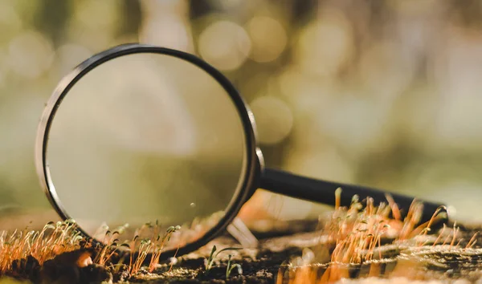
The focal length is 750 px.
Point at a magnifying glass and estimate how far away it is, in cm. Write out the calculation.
Position in the image: (161, 149)
Endpoints: (42, 120), (434, 210)
Span in pixels = sqrt((434 - 42)^2 + (210 - 120)^2) = 402 px
Physical span: about 16.9 cm
Depth = focal length * physical span / span in pixels = 750 * 16.9 / 402 = 31.5 cm
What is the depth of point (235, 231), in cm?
33.2
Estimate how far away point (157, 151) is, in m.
0.34
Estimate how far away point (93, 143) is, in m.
0.32
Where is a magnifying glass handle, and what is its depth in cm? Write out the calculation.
Position in the image: (330, 188)
Endpoints: (261, 180), (438, 207)
Span in pixels = sqrt((438 - 261)^2 + (207 - 180)^2) = 179 px
Physical span: about 7.0 cm
Depth = focal length * physical span / span in pixels = 750 * 7.0 / 179 = 29.3 cm
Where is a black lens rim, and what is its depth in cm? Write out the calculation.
Position in the image: (167, 51)
Endpoints: (45, 106), (259, 165)
Span in pixels = sqrt((259 - 45)^2 + (165 - 106)^2) = 222 px
Physical span: about 7.8 cm
Depth = focal length * physical span / span in pixels = 750 * 7.8 / 222 = 26.4 cm
